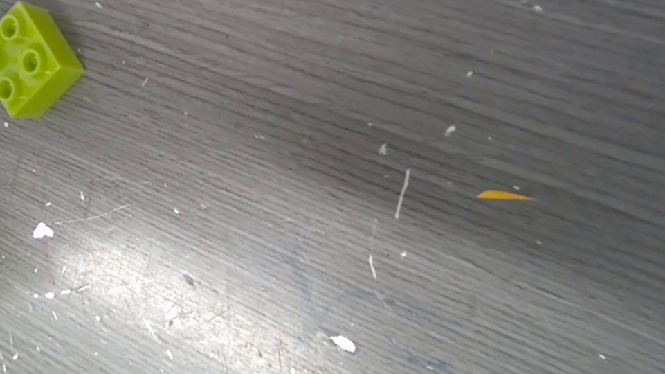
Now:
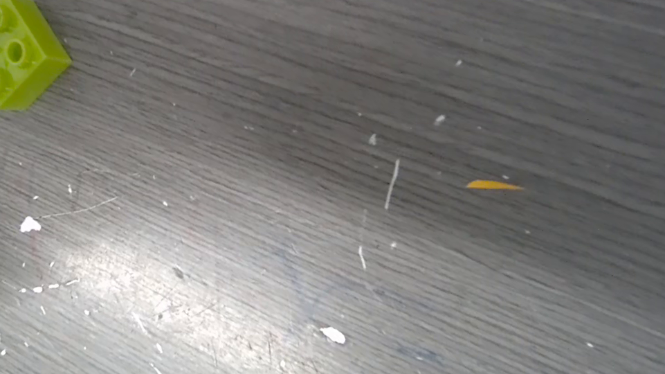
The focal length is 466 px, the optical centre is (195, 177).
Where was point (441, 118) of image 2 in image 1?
[451, 129]
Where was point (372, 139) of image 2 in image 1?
[383, 149]
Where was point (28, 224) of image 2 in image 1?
[40, 231]
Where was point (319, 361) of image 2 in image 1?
[329, 369]
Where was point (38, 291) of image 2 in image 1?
[50, 296]
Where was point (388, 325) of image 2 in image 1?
[398, 334]
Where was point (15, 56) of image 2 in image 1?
[30, 66]
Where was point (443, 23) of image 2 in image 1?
[453, 35]
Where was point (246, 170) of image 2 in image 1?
[256, 178]
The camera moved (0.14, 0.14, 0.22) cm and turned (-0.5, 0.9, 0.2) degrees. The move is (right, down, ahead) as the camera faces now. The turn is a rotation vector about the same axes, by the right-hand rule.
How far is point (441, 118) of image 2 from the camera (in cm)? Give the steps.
In image 1: (451, 129)
Lens distortion: small
Corrected for the turn = (451, 129) rotated by (0.5, -0.9, -0.2) degrees = (442, 124)
Shift in y = 124 - 118 = 6 px, too small to triangulate
Depth ≈ 15.6 cm
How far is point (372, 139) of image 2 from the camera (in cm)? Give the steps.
In image 1: (383, 149)
Lens distortion: small
Corrected for the turn = (383, 149) rotated by (0.5, -0.9, -0.2) degrees = (375, 144)
Shift in y = 144 - 139 = 5 px, too small to triangulate
Depth ≈ 16.4 cm
